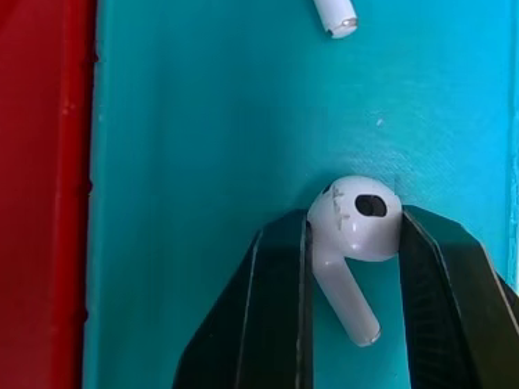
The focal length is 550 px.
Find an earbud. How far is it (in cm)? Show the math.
Location: (350, 234)
Endpoints: (343, 325), (358, 176)
Size in the image = √((358 - 343)² + (325 - 176)²) = 150 px
Actual size ≈ 2.7 cm
Distance = focal length × actual size / size in the image = 550 × 2.7 / 150 = 9.9 cm
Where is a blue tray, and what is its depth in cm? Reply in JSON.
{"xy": [217, 90], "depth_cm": 10.2}
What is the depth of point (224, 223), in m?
0.103
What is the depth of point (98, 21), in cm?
9.6
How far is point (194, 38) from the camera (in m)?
0.101
